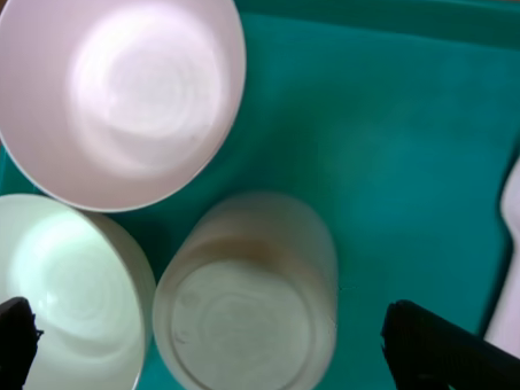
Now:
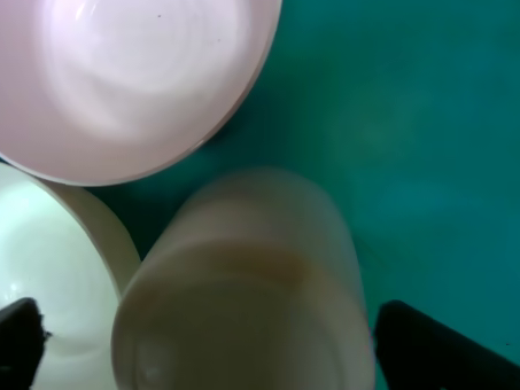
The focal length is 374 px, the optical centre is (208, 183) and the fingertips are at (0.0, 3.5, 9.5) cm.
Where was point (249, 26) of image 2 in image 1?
[228, 85]
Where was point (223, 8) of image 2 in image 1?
[209, 73]
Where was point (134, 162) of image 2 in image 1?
[147, 192]
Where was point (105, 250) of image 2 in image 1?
[128, 264]
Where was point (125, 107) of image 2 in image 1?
[137, 150]
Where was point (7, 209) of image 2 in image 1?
[47, 235]
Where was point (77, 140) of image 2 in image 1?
[101, 177]
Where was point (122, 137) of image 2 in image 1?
[136, 173]
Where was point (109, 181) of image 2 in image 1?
[129, 207]
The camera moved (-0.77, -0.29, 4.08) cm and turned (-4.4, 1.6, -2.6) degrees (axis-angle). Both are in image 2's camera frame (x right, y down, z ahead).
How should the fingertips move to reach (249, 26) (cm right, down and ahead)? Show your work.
In image 1: (228, 85)
Lens distortion: small
Corrected for the turn = (228, 85) rotated by (4.4, -1.6, 2.6) degrees = (223, 55)
Parallax in y = 55 - 26 = 29 px
Pixels from centre = 55 - 183 = -128 px
Depth = (focal length * move down - pixels from centre * move ahead) / parallax = (374 * (-0.29) - (-128) * 4.08) / 29 = (-108.46 - (-522.24)) / 29 = 413.78 / 29 = 14.3 cm
Right of the camera = (x - centre x) * depth / focal length = (249 - 208) * 14.3 / 374 = 1.6 cm
Down from the camera = (y - centre y) * depth / focal length = (26 - 183) * 14.3 / 374 = -6.0 cm
From the fingertips = (right, down, depth) - fingertips = (1.6, -6.0, 14.3) - (0.0, 3.5, 9.5) = (1.6, -9.5, 4.8) cm
Would the fingertips close on that exact spot? no
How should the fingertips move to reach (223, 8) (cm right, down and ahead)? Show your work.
In image 1: (209, 73)
Lens distortion: small
Corrected for the turn = (209, 73) rotated by (4.4, -1.6, 2.6) degrees = (204, 41)
Parallax in y = 41 - 8 = 33 px
Pixels from centre = 41 - 183 = -142 px
Depth = (focal length * move down - pixels from centre * move ahead) / parallax = (374 * (-0.29) - (-142) * 4.08) / 33 = (-108.46 - (-579.36)) / 33 = 470.9 / 33 = 14.3 cm
Right of the camera = (x - centre x) * depth / focal length = (223 - 208) * 14.3 / 374 = 0.6 cm
Down from the camera = (y - centre y) * depth / focal length = (8 - 183) * 14.3 / 374 = -6.7 cm
From the fingertips = (right, down, depth) - fingertips = (0.6, -6.7, 14.3) - (0.0, 3.5, 9.5) = (0.6, -10.2, 4.8) cm
Would the fingertips close on that exact spot? no
